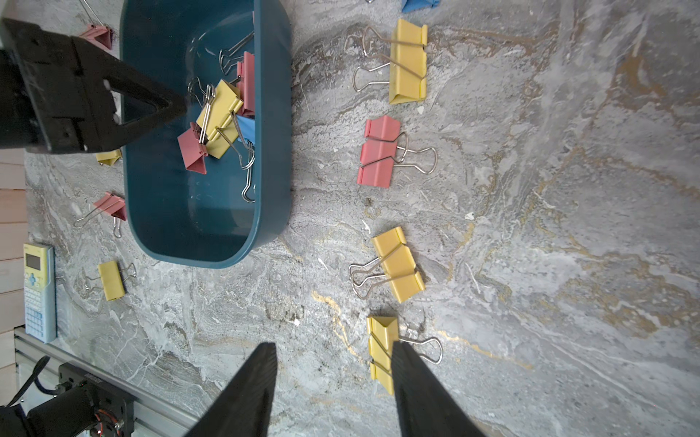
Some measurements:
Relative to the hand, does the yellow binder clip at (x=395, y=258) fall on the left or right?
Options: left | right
right

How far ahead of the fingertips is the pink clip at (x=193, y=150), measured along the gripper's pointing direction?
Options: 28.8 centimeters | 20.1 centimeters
20.1 centimeters

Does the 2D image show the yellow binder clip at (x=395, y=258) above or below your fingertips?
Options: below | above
above

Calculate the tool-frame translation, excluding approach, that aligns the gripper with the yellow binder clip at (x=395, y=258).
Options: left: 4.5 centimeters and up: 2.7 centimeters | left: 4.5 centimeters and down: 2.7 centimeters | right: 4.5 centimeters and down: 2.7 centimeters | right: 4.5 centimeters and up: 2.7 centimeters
right: 4.5 centimeters and down: 2.7 centimeters

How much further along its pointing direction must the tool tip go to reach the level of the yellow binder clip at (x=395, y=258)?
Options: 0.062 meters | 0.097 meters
0.097 meters

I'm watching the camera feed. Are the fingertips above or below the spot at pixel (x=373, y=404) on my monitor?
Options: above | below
above

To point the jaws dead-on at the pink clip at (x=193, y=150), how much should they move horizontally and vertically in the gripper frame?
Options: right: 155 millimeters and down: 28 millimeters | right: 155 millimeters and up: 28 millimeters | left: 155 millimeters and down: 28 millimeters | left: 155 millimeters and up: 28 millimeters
left: 155 millimeters and up: 28 millimeters

